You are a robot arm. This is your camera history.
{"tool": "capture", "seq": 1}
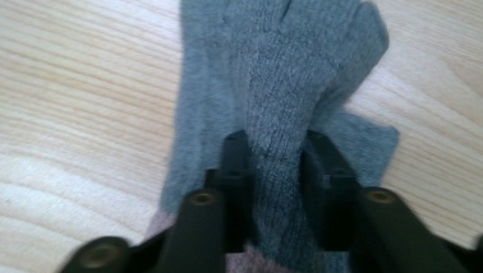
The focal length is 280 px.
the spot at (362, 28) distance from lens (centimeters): 9.1
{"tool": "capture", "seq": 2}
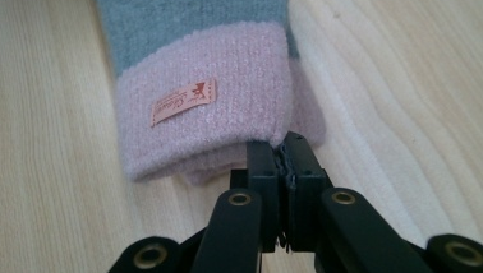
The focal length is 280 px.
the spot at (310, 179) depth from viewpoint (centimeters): 7.4
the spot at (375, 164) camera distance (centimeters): 15.0
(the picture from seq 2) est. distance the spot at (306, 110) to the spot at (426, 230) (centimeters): 8.9
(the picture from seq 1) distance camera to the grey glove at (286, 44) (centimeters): 8.9
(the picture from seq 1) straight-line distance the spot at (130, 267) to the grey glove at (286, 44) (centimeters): 7.5
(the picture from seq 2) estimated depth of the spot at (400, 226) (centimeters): 14.2
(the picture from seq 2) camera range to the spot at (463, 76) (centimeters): 16.0
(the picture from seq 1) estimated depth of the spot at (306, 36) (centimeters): 8.9
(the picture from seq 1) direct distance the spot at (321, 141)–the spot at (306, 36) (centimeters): 3.4
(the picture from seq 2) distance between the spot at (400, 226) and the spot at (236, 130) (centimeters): 10.8
